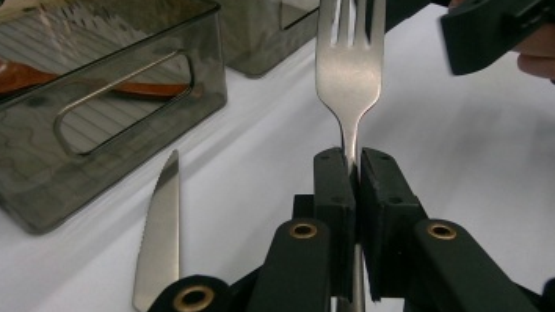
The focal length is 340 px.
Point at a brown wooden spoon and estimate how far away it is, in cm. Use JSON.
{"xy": [13, 76], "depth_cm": 24.1}
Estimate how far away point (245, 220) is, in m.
0.20
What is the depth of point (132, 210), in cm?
19.4
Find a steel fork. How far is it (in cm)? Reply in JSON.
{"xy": [350, 55], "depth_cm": 13.2}
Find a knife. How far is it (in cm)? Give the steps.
Pixel: (159, 267)
Edge pixels: (144, 230), (178, 234)
Apparent size = √((178 − 144)² + (234 − 230)²) = 34 px
Physical size ≈ 1.8 cm
Distance = focal length × physical size / apparent size = 340 × 1.8 / 34 = 18.0 cm
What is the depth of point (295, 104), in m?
0.27
